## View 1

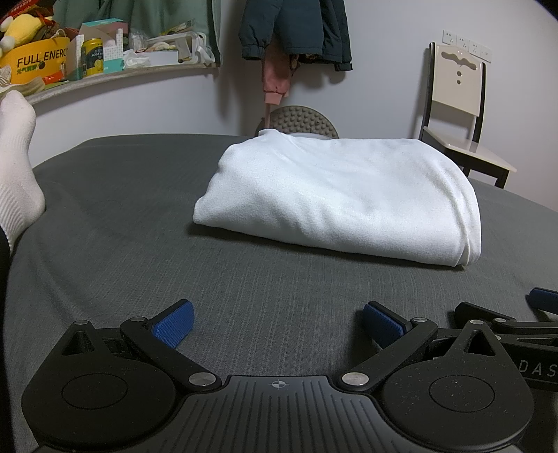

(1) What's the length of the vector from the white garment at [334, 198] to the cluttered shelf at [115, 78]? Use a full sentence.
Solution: The estimated distance from the cluttered shelf at [115, 78] to the white garment at [334, 198] is 0.684 metres.
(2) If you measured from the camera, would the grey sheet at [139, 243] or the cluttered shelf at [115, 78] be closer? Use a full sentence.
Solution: Looking at the grey sheet at [139, 243] and the cluttered shelf at [115, 78], what sits nearer the lens is the grey sheet.
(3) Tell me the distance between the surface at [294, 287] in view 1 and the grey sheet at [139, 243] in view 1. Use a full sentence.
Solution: The estimated distance from the grey sheet at [139, 243] in view 1 to the surface at [294, 287] in view 1 is 0.125 metres.
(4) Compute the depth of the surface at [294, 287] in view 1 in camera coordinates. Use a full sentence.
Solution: From the lens, the surface at [294, 287] in view 1 is about 0.159 metres away.
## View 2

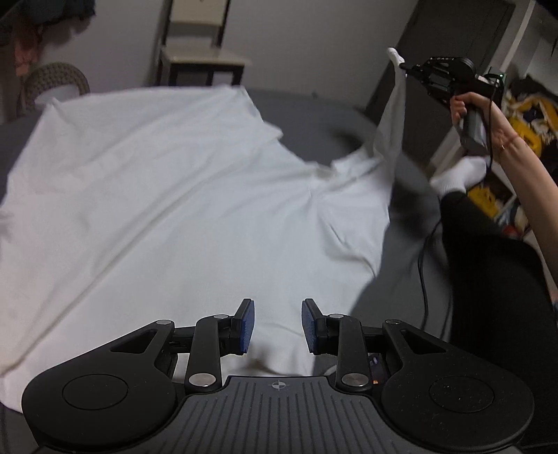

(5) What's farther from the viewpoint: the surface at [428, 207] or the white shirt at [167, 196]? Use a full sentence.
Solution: Between the surface at [428, 207] and the white shirt at [167, 196], the greater distance from the camera belongs to the surface at [428, 207].
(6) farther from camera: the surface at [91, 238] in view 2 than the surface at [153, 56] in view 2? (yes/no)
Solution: No
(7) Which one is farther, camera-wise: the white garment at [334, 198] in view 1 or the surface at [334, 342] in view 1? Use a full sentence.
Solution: Given the white garment at [334, 198] in view 1 and the surface at [334, 342] in view 1, the farther one from the lens is the white garment at [334, 198] in view 1.
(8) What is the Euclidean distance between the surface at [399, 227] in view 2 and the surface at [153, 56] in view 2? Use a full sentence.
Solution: The direct distance between the surface at [399, 227] in view 2 and the surface at [153, 56] in view 2 works out to 1.604 metres.
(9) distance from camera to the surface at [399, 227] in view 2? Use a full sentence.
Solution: From the lens, the surface at [399, 227] in view 2 is about 0.378 metres away.
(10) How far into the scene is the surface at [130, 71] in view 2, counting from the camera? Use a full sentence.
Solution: The camera's distance to the surface at [130, 71] in view 2 comes out to 1.127 metres.
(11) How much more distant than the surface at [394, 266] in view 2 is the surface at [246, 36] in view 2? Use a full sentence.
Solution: From the camera, the surface at [246, 36] in view 2 is more distant than the surface at [394, 266] in view 2 by 0.995 metres.
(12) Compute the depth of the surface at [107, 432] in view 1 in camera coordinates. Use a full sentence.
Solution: The estimated depth of the surface at [107, 432] in view 1 from the camera is 0.034 metres.
